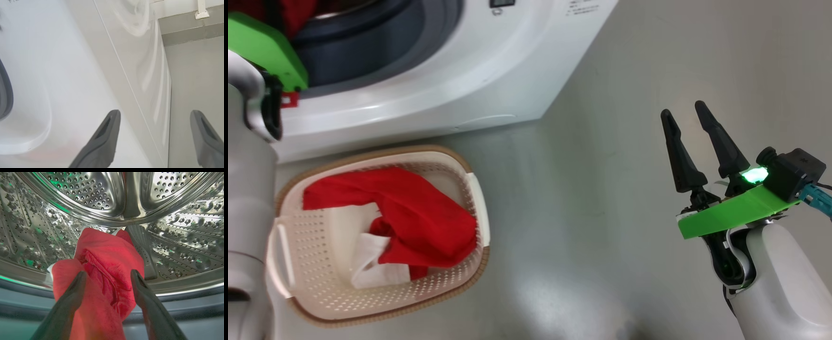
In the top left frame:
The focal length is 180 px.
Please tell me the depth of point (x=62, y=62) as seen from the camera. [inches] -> 7
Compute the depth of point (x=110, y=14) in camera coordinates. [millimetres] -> 217
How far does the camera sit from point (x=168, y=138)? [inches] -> 19
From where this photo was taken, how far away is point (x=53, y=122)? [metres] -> 0.27
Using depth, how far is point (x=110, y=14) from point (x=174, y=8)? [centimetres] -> 79
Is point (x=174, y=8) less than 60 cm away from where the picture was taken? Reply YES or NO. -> NO
